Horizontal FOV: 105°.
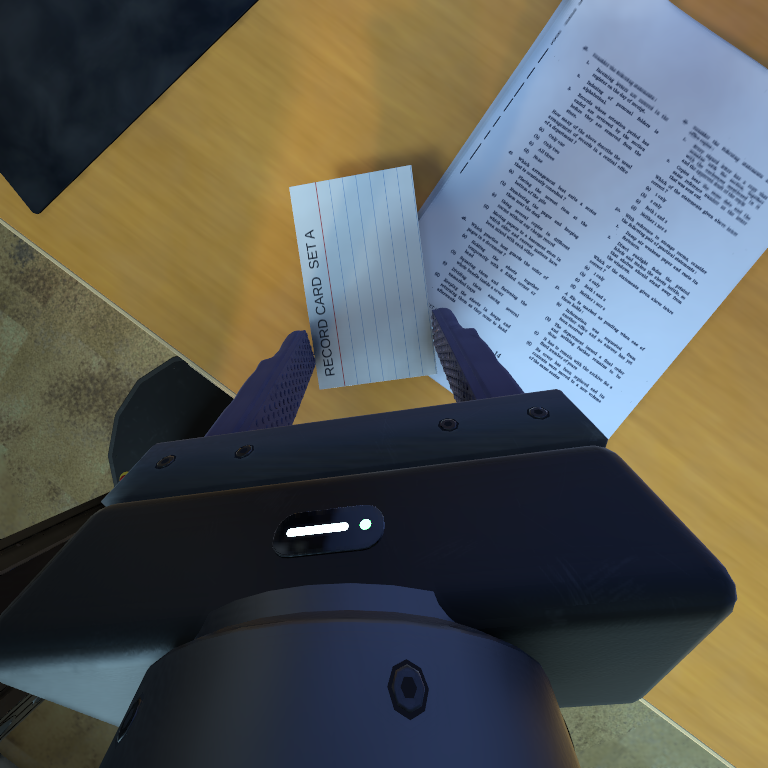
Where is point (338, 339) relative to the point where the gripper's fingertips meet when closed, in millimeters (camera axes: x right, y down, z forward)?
(-21, 0, 4)

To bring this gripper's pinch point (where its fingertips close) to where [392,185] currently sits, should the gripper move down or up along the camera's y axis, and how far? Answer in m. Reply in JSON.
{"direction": "up", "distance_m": 0.092}

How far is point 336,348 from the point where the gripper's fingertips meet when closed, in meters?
0.02

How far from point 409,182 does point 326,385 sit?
0.13m

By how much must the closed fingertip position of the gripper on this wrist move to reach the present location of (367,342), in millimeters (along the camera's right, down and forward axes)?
(-2, 3, 3)

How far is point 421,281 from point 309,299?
0.07 metres

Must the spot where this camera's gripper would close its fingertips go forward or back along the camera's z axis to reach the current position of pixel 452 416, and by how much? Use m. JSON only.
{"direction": "back", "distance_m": 0.112}

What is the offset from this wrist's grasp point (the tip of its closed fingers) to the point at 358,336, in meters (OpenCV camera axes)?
(-0.008, -0.001, 0.003)

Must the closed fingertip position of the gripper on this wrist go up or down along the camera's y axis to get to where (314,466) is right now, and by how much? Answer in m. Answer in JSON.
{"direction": "down", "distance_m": 0.047}

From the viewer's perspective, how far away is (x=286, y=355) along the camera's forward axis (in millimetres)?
150

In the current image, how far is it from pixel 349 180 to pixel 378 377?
12.2 cm

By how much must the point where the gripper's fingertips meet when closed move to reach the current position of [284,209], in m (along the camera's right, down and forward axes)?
(-0.069, -0.106, 0.043)

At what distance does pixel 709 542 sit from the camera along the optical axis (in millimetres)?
225

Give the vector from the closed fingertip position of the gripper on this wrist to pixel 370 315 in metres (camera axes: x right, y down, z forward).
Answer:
(0.000, -0.014, 0.001)

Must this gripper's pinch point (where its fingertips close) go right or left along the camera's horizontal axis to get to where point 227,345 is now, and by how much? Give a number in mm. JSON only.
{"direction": "left", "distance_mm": 118}

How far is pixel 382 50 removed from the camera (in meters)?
0.21

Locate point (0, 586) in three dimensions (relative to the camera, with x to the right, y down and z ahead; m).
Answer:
(-0.562, 0.297, 0.431)

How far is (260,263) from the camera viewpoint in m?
0.23

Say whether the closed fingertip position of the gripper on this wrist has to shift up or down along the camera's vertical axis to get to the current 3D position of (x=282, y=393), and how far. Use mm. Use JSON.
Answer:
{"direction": "down", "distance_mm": 33}

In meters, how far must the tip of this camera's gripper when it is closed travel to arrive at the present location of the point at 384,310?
0.02
